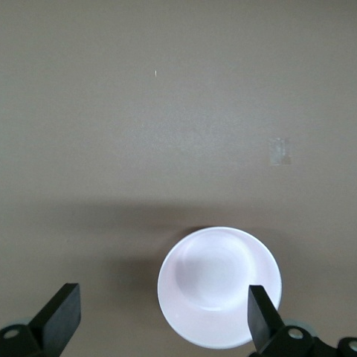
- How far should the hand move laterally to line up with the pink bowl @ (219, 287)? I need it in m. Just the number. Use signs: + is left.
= -0.051
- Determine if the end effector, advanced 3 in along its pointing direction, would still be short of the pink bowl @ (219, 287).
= yes
